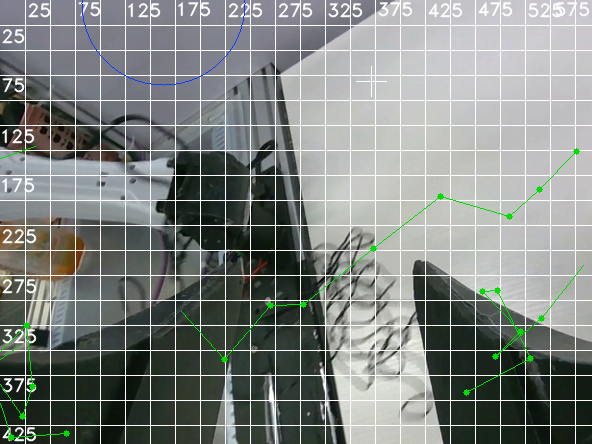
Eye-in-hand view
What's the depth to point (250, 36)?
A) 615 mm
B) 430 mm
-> A
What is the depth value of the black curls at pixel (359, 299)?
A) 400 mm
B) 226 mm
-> A
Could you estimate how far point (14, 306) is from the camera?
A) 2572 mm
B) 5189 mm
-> A
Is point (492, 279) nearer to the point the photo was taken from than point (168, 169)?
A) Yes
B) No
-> A
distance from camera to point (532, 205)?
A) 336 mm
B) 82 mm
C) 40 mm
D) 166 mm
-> A
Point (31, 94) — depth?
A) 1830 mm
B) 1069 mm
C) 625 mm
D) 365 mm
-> C
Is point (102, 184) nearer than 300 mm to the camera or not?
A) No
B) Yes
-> A
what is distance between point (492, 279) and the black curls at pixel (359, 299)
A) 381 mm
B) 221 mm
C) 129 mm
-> C
